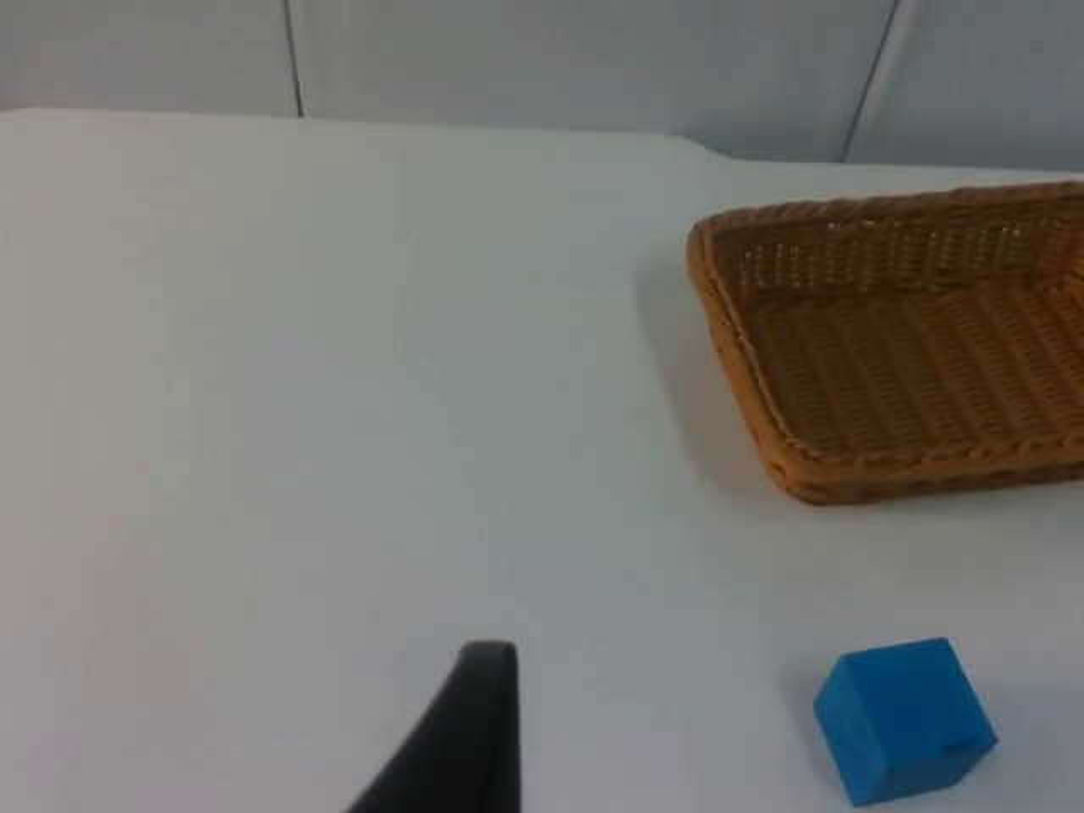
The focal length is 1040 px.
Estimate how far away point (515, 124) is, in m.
0.743
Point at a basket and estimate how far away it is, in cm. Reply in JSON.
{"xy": [898, 337], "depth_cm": 62.5}
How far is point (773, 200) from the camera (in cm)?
71.8
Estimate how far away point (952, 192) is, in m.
0.631
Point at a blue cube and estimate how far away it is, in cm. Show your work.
Location: (905, 727)
Edges: (830, 746), (972, 691)
Span in the image = √((972 − 830)² + (746 − 691)²) = 152 px
Real span ≈ 6.5 cm
Distance = focal length × real span / span in the image = 1040 × 6.5 / 152 = 44.5 cm
